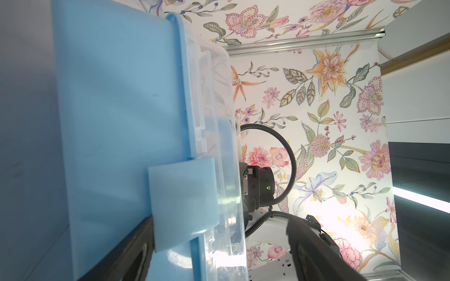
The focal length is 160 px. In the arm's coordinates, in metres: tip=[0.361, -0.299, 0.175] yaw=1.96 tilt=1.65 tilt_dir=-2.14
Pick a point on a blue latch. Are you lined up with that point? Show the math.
Blue latch: at (182, 199)
Spot straight below the gripper: (170, 235)
Error right in the picture ≈ -0.017 m, after correcting for the viewing angle (in raw pixels, the point is right of the landing spot)
Error up in the picture ≈ 0.006 m
Picture right, in the arm's axes = (cos(yaw), sin(yaw)) = (cos(1.96), sin(1.96)) = (-0.379, 0.925)
Picture up, in the arm's axes = (-sin(yaw), cos(yaw)) = (-0.925, -0.379)
Move = error right × picture right + error up × picture up = -0.017 × (-0.379, 0.925) + 0.006 × (-0.925, -0.379) = (0.001, -0.018) m
New position = tip + move = (0.361, -0.299) + (0.001, -0.018) = (0.362, -0.317) m
Distance to move = √(0.001² + (-0.018)²) = 0.018 m
Lined up (within 0.02 m)? 0.018 < 0.02, so yes
